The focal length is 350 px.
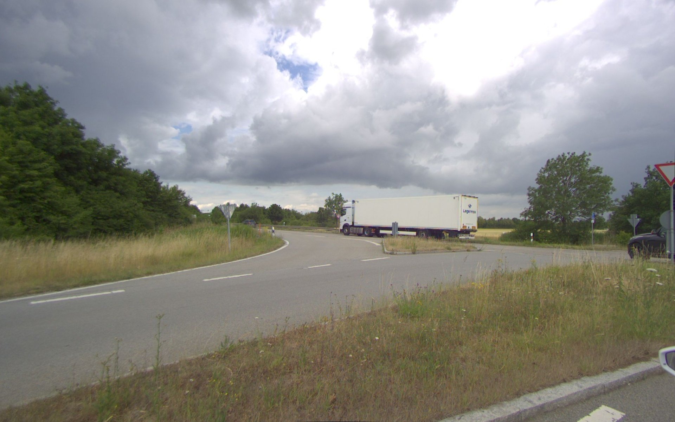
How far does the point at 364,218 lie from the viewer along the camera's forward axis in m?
37.8

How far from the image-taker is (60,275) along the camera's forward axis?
986 cm

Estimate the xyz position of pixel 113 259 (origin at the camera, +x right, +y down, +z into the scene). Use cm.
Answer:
(-762, 149, 1164)

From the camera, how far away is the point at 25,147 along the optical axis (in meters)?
19.2

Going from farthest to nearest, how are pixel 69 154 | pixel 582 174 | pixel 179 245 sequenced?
pixel 582 174
pixel 69 154
pixel 179 245

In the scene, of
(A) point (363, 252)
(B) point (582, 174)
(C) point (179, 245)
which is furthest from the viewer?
(B) point (582, 174)

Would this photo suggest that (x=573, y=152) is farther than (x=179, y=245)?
Yes

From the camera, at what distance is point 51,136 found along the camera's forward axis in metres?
21.5

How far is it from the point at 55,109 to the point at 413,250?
2509 cm

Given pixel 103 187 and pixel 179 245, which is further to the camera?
pixel 103 187

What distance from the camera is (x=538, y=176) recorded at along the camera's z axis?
33.6 m

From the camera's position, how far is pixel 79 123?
2412 cm

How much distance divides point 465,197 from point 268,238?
1627cm

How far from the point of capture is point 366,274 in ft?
30.4

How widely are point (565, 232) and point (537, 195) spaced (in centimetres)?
467

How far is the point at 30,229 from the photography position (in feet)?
60.1

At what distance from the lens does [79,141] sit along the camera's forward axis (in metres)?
24.0

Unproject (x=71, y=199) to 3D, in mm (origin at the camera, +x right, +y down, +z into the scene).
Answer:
(-15680, -812, 20247)

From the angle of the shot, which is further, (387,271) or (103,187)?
(103,187)

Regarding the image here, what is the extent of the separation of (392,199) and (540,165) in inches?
618

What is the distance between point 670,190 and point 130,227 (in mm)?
52470

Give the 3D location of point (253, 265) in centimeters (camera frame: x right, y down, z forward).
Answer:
(-276, 159, 1102)

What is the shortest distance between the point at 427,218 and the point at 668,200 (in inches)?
1155
